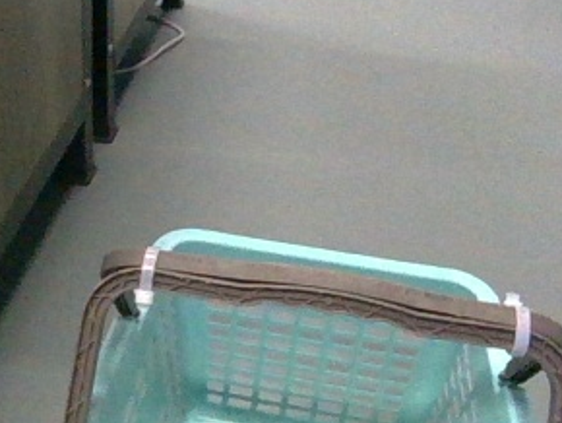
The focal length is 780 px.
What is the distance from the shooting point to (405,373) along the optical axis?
70.9cm

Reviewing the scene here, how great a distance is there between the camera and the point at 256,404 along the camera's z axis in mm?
761

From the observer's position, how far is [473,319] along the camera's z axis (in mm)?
427

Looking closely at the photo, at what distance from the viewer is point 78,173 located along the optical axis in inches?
40.74

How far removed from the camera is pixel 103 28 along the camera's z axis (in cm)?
102.9

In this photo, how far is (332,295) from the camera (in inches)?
17.19

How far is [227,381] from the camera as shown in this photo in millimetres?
748
